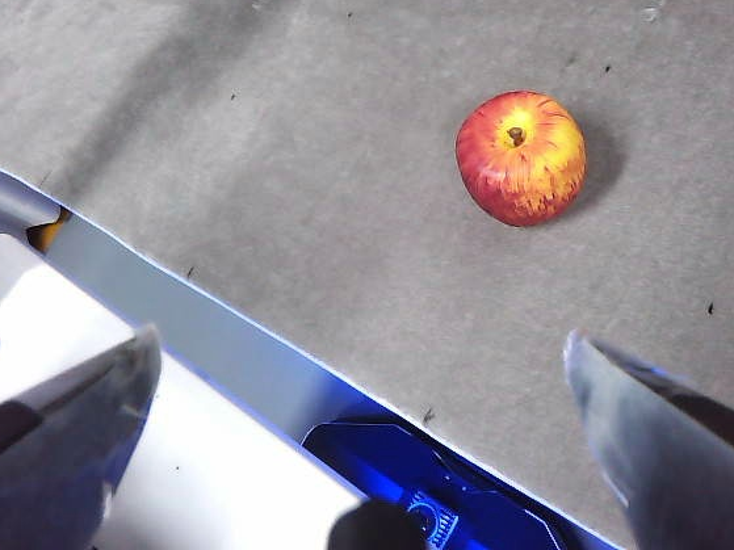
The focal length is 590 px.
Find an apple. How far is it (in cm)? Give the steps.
Position in the image: (521, 156)
Edge pixels: (475, 110), (569, 204)
Span in pixels = sqrt((569 - 475)**2 + (204 - 110)**2) = 133 px
Actual span ~ 7.4 cm
Distance = focal length * actual span / span in pixels = 590 * 7.4 / 133 = 32.8 cm
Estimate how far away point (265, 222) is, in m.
0.445
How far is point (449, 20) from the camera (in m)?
0.447
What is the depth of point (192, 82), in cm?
53.7
